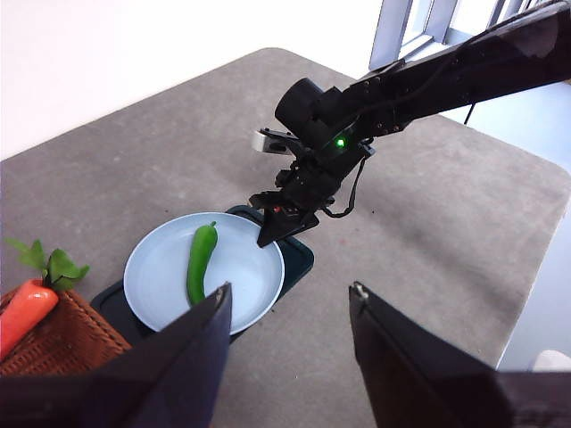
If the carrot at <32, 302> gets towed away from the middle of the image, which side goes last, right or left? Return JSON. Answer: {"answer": "right"}
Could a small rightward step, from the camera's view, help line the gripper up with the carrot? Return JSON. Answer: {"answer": "no"}
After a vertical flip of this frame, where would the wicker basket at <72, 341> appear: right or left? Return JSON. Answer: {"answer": "left"}
